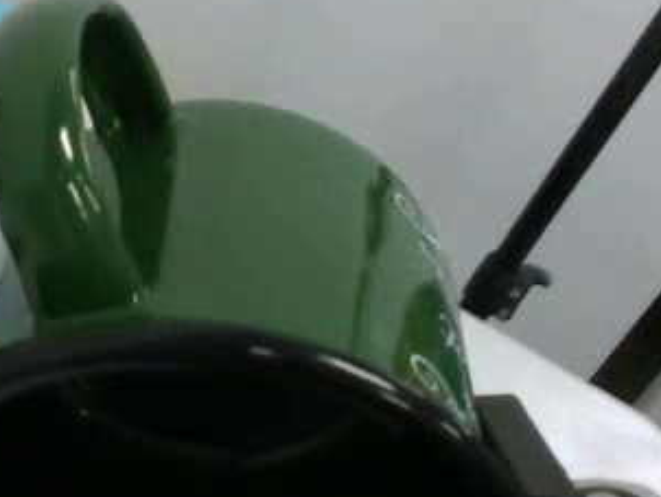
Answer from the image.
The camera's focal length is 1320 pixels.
- Check whether the spot at [528, 66] lies at a greater depth than the spot at [513, 362].
= yes
- Relative to the spot at [38, 272], how far back does the spot at [467, 213] sit? Give it in cm. Digits only.
= 101.6
- Say which is more distant from the camera: the spot at [331, 316] or the spot at [537, 211].
= spot at [537, 211]
- From where this photo was taken, how far away is the spot at [473, 235]? Give it in cm. Digits only.
= 116.5
- How far would I have to move to get from the spot at [331, 316] to the spot at [537, 211] in a straight line? Give it in cm. Digits only.
= 70.6
